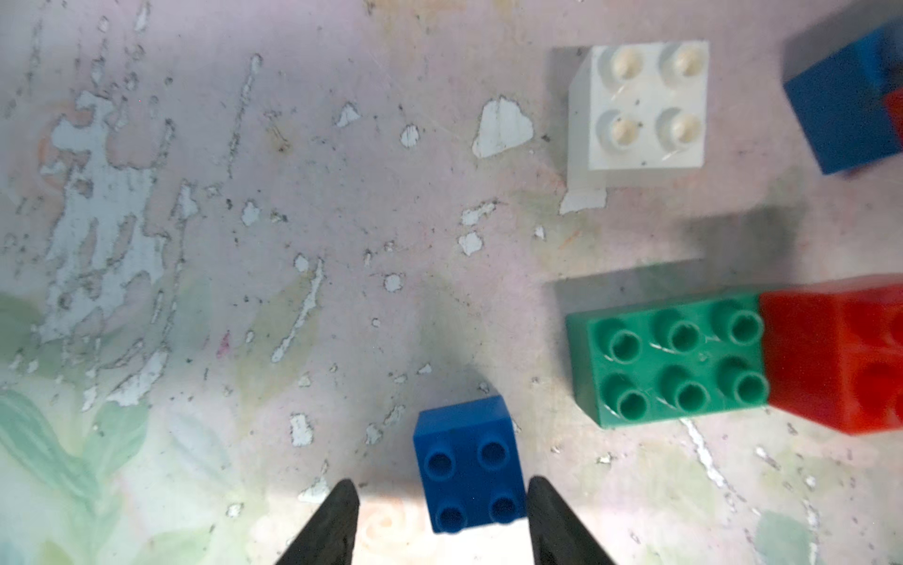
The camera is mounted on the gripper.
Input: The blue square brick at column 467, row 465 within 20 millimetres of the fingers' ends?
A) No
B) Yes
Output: B
